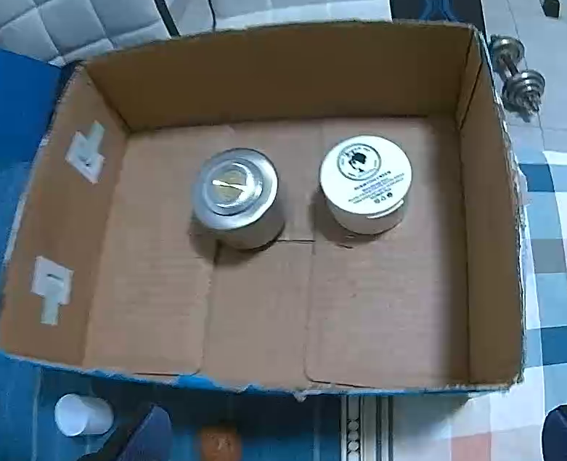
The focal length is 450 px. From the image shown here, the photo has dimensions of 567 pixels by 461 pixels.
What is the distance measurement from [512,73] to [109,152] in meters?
1.193

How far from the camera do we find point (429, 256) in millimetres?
317

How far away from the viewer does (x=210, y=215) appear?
12.52 inches

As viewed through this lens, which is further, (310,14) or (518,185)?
(310,14)

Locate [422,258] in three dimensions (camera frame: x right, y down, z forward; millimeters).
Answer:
(102, 20, 318)

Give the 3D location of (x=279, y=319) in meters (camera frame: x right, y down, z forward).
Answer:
(-0.003, 0.065, 0.324)

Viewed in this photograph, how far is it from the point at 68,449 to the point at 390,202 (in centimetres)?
33.0

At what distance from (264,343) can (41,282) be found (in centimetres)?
18.0

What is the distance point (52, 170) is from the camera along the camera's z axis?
32.3 centimetres

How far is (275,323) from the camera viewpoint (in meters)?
0.324

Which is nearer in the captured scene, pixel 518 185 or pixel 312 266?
pixel 518 185

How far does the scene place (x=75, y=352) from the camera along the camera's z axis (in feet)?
1.105

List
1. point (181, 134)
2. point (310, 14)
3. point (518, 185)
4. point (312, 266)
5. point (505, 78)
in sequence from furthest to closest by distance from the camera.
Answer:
point (505, 78) → point (310, 14) → point (181, 134) → point (312, 266) → point (518, 185)

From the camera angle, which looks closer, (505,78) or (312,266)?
(312,266)

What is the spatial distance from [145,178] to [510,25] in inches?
57.05

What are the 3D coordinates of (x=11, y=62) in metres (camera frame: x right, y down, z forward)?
(-0.538, -0.333, 0.706)

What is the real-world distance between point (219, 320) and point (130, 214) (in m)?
0.134

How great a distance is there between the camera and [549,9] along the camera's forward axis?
1.293 metres

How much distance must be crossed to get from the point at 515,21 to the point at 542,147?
572 mm

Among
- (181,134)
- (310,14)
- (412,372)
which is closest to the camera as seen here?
(412,372)

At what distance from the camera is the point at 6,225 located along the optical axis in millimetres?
422

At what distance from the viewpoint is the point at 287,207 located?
14.13 inches

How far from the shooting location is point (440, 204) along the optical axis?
331 mm
